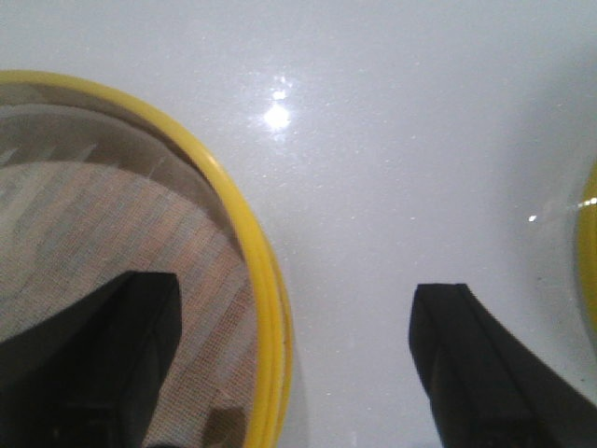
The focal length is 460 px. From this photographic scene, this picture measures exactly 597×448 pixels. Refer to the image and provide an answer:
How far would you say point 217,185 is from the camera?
172 millimetres

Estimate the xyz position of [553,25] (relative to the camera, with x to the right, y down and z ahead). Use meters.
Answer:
(0.142, -0.099, 0.257)

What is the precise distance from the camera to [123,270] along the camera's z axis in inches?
8.07

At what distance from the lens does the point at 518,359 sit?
0.081 m

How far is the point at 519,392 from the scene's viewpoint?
7.3cm

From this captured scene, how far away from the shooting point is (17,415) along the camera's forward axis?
6.4 centimetres

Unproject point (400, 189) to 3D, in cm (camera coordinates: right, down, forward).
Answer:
(5.2, -0.7, 23.3)

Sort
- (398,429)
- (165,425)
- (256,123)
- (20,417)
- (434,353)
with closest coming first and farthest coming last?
(20,417) < (434,353) < (165,425) < (398,429) < (256,123)

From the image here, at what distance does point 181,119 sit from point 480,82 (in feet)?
0.538

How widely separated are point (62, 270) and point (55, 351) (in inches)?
5.85

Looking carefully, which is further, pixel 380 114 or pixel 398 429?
pixel 380 114

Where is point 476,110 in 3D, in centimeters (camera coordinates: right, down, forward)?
(9.4, -4.9, 24.4)

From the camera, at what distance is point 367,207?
0.231 metres

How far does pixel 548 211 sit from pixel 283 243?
131 mm

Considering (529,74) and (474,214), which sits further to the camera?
(529,74)

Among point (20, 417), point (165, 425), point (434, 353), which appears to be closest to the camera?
point (20, 417)

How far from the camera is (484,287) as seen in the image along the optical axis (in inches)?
8.53

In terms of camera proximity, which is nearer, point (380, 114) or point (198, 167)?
point (198, 167)

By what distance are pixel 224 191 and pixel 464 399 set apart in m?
0.116

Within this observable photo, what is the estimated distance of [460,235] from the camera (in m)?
0.225

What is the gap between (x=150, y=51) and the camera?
26.5 cm

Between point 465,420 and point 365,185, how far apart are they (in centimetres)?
16.7

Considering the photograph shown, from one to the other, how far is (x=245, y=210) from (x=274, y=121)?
92 millimetres
